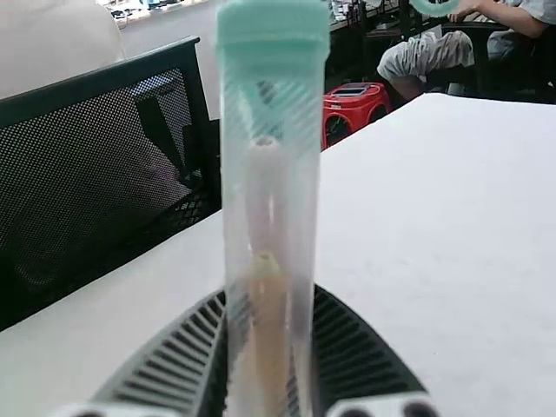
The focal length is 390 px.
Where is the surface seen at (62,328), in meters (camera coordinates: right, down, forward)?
(-0.232, 0.129, 0.421)

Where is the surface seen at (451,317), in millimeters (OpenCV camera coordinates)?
(138, 88, 316)

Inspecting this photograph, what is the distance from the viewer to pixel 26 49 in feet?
2.072

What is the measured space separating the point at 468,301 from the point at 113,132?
50.2cm

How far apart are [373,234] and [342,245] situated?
0.036 m

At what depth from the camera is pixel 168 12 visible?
1.792 m

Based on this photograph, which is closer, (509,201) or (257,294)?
(257,294)

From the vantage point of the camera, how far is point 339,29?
1898mm

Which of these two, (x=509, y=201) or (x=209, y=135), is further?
(x=209, y=135)

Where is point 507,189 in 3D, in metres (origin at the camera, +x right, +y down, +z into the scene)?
(0.257, -0.021, 0.442)

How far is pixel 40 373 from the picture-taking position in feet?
1.223

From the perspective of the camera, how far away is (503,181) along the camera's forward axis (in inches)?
18.07

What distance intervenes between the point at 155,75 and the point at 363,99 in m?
1.267

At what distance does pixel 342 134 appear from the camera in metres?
1.881

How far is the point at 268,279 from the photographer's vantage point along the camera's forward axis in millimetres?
133

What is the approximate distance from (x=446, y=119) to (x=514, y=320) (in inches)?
16.67

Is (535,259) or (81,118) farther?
(81,118)

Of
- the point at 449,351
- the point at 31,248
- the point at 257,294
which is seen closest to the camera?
the point at 257,294

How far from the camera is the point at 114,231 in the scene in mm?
636

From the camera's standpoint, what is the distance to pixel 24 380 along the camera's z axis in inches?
14.52

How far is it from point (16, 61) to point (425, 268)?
677 mm

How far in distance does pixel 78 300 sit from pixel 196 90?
0.347m

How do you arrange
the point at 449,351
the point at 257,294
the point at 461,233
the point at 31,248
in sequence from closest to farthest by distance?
1. the point at 257,294
2. the point at 449,351
3. the point at 461,233
4. the point at 31,248
